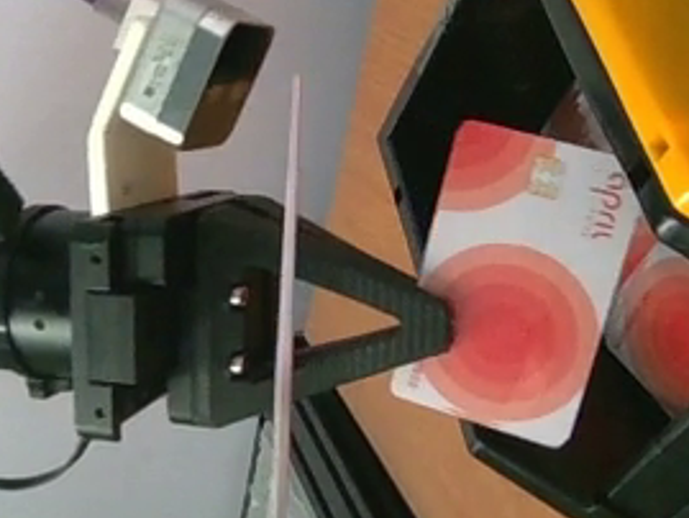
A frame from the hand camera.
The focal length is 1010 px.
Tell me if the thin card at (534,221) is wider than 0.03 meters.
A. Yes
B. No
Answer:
A.
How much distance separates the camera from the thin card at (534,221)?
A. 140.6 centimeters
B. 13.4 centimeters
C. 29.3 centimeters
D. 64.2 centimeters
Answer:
C.
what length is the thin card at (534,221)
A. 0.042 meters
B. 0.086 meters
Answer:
B.
